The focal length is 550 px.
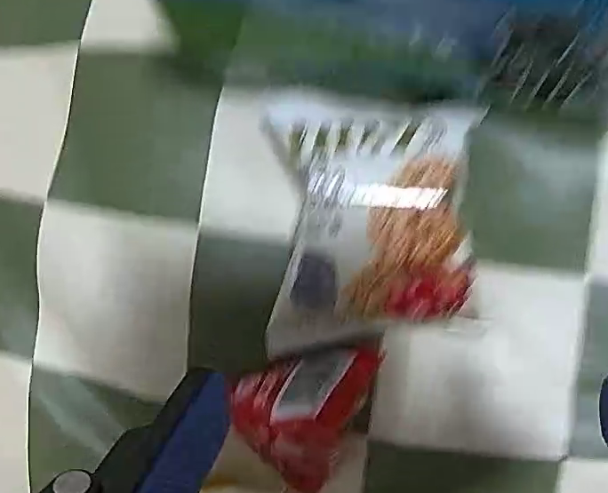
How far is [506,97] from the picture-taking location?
177 mm

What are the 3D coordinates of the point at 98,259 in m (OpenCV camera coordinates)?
(-0.085, 0.006, 0.215)

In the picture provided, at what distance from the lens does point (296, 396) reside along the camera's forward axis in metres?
0.190

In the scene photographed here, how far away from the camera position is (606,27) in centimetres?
11.8

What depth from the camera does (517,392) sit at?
0.190 meters

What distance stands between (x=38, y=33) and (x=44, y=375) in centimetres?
15.5

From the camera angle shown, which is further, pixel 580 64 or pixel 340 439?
pixel 340 439

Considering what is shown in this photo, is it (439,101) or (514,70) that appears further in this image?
(439,101)

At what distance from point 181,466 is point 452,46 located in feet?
0.426

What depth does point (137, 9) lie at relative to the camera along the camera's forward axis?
0.722 feet

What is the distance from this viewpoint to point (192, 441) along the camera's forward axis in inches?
3.87

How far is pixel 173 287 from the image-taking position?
8.25 inches

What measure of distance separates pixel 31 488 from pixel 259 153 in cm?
18.2

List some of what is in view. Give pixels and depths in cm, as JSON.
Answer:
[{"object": "white bag", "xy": [379, 228], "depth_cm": 17.8}, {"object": "red packet", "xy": [303, 412], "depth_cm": 18.7}]

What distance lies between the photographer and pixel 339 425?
190mm

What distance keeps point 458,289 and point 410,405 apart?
50 mm

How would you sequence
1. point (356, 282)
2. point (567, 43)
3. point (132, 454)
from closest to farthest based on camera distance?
point (132, 454) < point (567, 43) < point (356, 282)

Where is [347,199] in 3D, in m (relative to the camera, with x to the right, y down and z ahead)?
(0.014, -0.016, 0.181)
